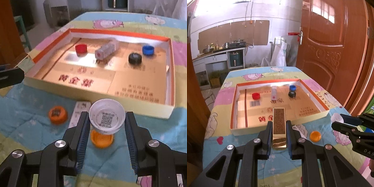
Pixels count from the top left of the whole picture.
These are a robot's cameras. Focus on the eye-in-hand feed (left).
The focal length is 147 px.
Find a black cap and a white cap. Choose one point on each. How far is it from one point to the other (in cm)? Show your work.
Black cap: at (135, 58), depth: about 30.6 cm
White cap: at (107, 116), depth: about 12.3 cm
Difference in the image plane: about 9.4 cm
Depth difference = 30.6 - 12.3 = 18.3 cm
Total distance = sqrt(difference in the image plane^2 + depth difference^2) = sqrt(9.4^2 + 18.3^2) = 20.6 cm
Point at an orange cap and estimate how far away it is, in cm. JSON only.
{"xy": [102, 139], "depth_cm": 18.6}
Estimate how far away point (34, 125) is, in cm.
21.2
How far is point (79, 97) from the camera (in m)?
0.240
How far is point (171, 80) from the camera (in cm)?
23.9
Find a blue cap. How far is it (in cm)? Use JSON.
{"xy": [148, 49], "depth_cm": 35.2}
